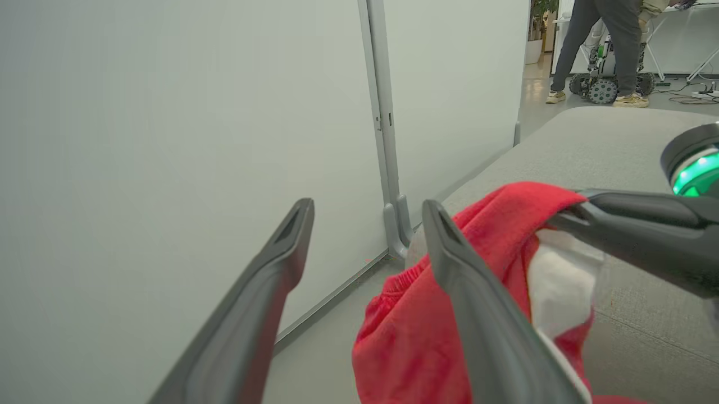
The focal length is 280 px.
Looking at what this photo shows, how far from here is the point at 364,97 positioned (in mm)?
682

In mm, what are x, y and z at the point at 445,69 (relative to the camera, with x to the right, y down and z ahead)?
(272, -401, 873)

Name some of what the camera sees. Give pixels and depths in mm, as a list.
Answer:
- wheeled machine (604,87): 2155 mm

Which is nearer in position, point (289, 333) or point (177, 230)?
point (177, 230)

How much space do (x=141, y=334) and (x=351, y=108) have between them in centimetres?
61.9

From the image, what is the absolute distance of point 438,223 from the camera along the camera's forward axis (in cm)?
8.4

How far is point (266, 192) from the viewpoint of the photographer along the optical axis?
0.560 metres

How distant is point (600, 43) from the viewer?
7.257ft

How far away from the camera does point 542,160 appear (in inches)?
26.43

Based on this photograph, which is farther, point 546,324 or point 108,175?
point 108,175

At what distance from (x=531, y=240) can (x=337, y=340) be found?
2.298 ft

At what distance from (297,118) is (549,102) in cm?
266.4

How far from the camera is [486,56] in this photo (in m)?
1.027

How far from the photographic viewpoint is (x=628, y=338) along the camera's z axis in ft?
1.025

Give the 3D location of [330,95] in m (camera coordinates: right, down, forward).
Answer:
(-0.069, -0.220, 0.609)

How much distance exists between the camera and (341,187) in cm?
69.8

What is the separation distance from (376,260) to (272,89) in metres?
0.591

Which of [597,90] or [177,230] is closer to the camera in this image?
[177,230]
